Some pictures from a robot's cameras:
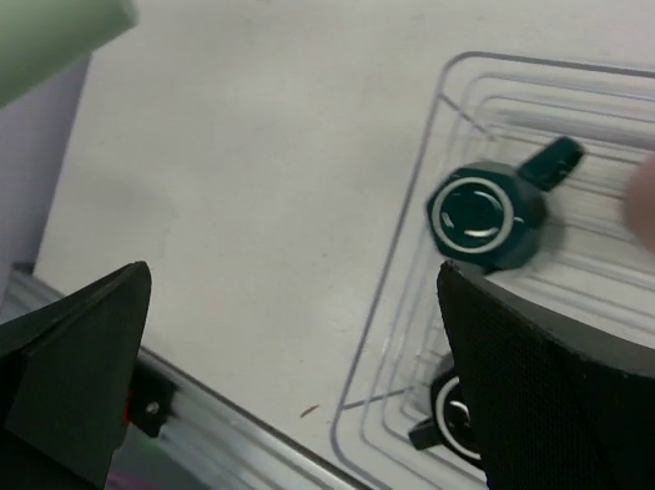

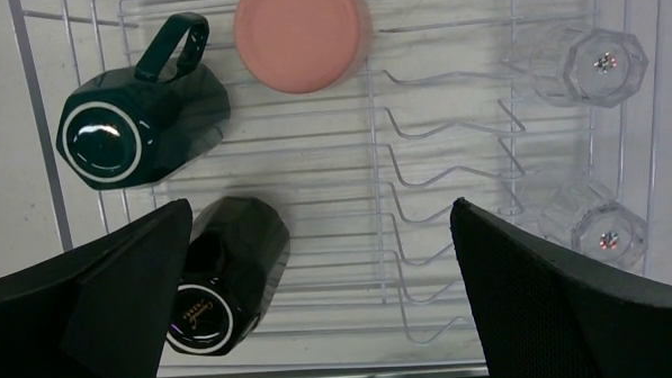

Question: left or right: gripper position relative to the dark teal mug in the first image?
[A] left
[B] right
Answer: [A] left

